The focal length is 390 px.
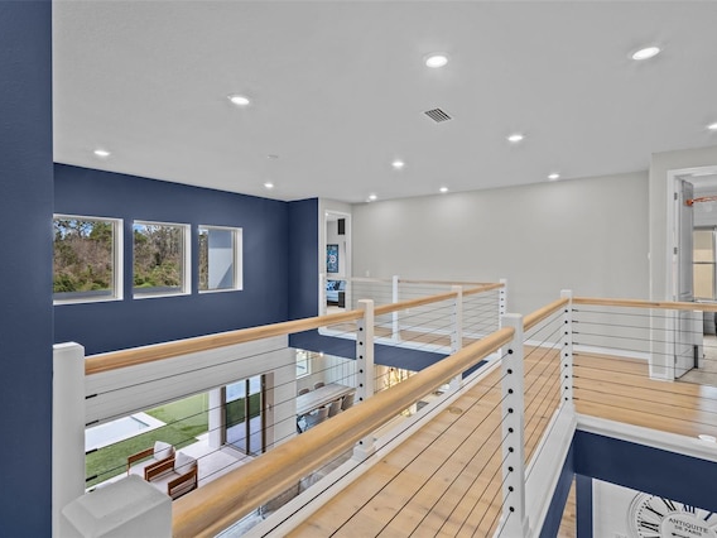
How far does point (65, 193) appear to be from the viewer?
4646 mm

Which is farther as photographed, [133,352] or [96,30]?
[96,30]

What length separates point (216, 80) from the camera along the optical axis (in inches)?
99.4

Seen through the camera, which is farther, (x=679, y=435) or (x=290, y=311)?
(x=290, y=311)

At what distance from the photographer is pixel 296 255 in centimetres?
719

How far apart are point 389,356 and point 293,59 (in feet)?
12.6

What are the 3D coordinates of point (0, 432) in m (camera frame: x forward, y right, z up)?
(0.68, -0.61, -0.28)

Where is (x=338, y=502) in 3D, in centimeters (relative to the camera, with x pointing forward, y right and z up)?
(194, -10, -116)

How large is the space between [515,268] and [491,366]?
2.10 metres

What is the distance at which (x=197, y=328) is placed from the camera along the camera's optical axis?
19.5 feet

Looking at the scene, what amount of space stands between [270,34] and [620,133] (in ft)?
10.3

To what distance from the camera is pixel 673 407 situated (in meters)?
3.06

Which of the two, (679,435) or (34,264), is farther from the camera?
(679,435)

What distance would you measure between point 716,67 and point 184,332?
20.6ft

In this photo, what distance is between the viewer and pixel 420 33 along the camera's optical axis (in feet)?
6.55

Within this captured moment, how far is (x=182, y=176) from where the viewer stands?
5.25 meters

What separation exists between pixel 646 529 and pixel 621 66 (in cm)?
463

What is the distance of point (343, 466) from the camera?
218cm

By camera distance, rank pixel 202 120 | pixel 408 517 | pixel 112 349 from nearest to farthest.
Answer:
1. pixel 408 517
2. pixel 202 120
3. pixel 112 349

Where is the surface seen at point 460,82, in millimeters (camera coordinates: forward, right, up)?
(2524, 670, 1223)

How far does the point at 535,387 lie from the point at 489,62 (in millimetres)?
2876

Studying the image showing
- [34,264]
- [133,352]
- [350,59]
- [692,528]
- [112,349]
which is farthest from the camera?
[112,349]

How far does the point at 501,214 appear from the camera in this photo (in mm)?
5768
